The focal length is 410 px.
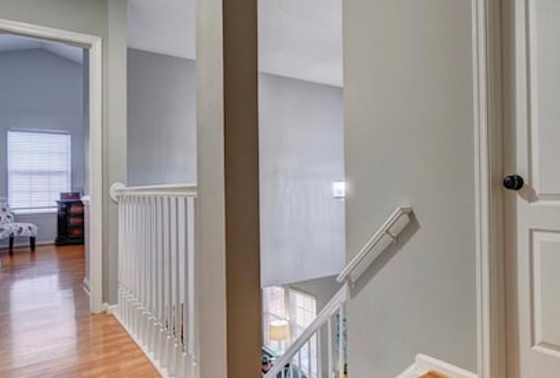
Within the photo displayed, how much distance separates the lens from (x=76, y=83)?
8.44 metres

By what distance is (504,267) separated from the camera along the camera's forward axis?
1616mm

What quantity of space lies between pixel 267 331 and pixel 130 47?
4420 mm

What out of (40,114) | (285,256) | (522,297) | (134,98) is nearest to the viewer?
(522,297)

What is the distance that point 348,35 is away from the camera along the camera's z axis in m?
2.47

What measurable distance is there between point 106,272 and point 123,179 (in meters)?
0.70

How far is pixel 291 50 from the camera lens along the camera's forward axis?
15.2ft

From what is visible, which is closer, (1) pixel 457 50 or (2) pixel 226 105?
(2) pixel 226 105

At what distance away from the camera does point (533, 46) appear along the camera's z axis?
1.53 metres

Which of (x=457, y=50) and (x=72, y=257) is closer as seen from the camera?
(x=457, y=50)

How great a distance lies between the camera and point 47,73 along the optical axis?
26.8 feet

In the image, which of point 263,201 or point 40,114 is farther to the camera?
point 40,114

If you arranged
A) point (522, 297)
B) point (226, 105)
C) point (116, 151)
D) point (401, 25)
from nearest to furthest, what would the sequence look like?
point (226, 105) → point (522, 297) → point (401, 25) → point (116, 151)

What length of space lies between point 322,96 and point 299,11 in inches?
107

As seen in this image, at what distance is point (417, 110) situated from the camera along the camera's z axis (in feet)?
6.54

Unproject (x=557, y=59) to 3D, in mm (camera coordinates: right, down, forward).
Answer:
(1065, -498, 1447)

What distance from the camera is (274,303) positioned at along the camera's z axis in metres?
6.88

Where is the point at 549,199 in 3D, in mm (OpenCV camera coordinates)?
(1058, 43, 1485)

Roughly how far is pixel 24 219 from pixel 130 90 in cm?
432

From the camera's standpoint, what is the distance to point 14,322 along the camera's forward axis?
3.17 metres

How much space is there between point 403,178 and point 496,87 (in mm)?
644

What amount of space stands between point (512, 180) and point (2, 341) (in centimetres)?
304

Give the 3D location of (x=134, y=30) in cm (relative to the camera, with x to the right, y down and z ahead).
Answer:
(-136, -151, 421)
